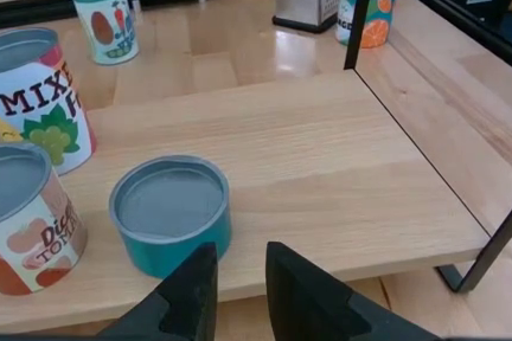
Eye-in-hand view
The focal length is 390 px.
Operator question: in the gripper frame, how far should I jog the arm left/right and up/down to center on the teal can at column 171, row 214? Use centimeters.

Shift 2.8 centimeters left and 2.6 centimeters down.

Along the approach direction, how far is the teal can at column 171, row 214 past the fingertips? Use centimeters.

9.1 centimeters.

